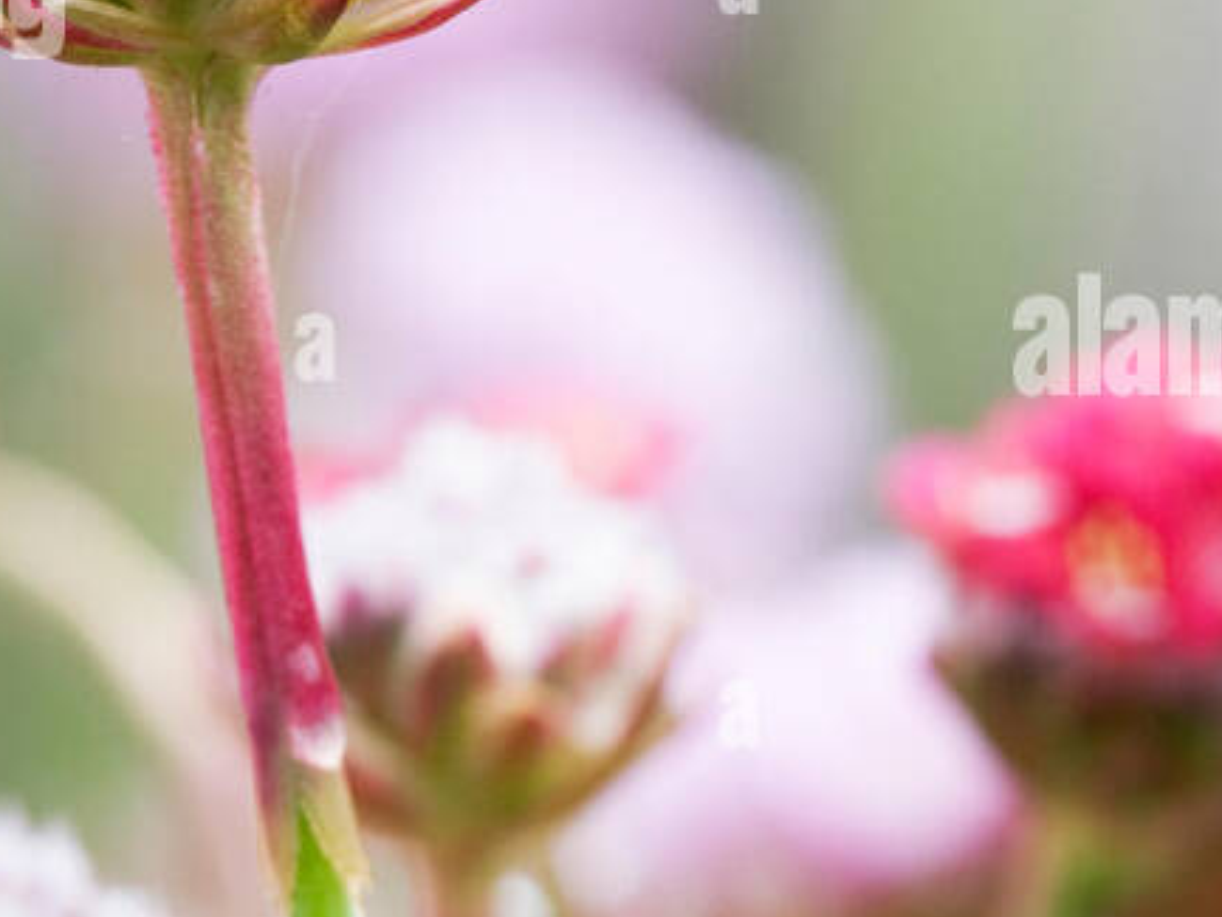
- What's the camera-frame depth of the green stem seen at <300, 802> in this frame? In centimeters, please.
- About 12.5 cm.
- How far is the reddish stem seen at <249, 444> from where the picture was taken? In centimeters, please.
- About 12.7 cm.
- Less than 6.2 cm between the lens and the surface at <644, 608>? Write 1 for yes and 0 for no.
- 0
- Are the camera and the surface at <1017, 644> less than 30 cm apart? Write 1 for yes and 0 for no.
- 1
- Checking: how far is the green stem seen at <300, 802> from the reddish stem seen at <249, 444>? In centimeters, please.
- About 0.9 cm.
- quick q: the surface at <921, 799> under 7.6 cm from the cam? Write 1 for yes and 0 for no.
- 0
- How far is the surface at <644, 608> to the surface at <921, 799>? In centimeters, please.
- About 3.4 cm.
